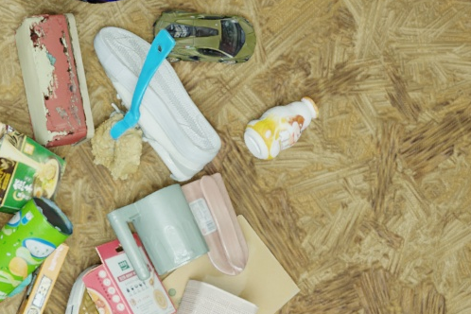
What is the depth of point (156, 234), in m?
1.143
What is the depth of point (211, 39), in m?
1.218
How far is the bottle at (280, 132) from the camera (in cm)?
125.1
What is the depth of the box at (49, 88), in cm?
116.1
